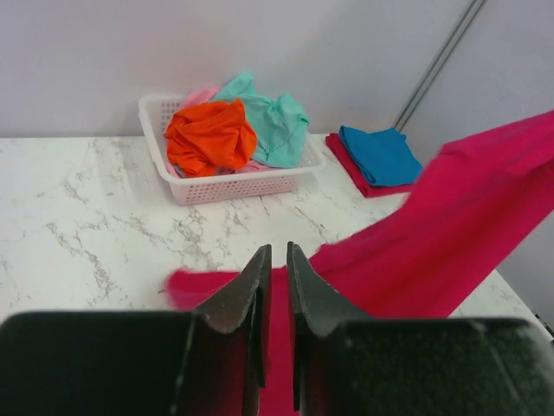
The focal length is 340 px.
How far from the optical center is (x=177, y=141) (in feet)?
2.154

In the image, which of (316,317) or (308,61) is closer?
(316,317)

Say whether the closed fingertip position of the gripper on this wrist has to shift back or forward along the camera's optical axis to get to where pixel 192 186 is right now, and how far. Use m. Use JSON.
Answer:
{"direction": "forward", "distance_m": 0.468}

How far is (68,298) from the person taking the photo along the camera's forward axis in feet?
1.625

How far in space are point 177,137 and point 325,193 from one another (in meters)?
0.362

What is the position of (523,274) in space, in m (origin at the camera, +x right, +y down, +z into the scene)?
(0.595, 0.159, 0.825)

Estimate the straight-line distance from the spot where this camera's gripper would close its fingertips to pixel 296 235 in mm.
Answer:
558

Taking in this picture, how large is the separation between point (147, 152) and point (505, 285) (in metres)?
0.876

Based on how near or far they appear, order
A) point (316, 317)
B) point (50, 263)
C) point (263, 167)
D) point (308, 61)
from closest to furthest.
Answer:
point (316, 317) < point (50, 263) < point (263, 167) < point (308, 61)

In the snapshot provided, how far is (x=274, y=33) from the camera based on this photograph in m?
0.715

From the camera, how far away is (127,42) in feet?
2.025

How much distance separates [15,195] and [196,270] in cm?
34.0

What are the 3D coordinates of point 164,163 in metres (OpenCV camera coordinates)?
(-0.204, -0.080, 0.587)

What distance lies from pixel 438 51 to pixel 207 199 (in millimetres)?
766

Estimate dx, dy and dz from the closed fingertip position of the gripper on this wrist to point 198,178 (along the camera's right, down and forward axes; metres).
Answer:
(-0.144, -0.074, 0.448)

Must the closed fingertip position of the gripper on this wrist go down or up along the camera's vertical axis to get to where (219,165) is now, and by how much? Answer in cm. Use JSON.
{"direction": "up", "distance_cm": 10.3}

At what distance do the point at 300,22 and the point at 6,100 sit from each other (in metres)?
0.589

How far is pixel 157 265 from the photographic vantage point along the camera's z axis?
57.1cm

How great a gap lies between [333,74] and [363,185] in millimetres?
294

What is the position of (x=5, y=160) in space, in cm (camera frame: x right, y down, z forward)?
(-51.2, -9.0, 62.1)

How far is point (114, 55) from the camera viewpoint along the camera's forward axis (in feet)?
2.051

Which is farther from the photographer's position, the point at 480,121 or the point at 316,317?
the point at 480,121

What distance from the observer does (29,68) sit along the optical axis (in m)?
0.588

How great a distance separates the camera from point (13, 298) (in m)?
0.474

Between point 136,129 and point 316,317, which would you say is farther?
point 136,129

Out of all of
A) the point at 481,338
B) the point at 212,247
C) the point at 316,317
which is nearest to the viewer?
the point at 481,338

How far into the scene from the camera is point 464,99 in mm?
913
